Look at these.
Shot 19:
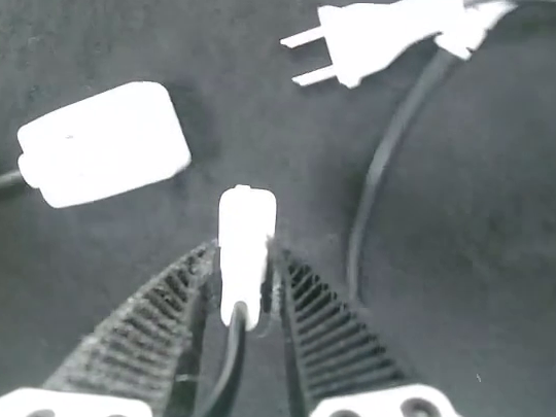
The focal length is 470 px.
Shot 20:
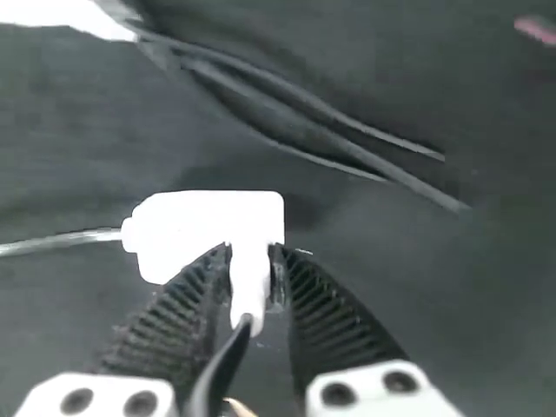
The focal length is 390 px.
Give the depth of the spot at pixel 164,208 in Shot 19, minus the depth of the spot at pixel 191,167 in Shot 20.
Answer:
27 millimeters
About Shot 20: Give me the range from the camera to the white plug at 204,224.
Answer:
138 millimeters
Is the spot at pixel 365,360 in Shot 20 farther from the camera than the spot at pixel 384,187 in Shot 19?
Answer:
no
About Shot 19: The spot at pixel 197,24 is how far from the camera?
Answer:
157 millimeters
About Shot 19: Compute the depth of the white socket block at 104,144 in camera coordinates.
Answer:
149 millimeters
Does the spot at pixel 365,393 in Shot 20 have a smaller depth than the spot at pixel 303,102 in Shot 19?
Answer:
yes
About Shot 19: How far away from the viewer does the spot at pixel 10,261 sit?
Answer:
183 millimeters
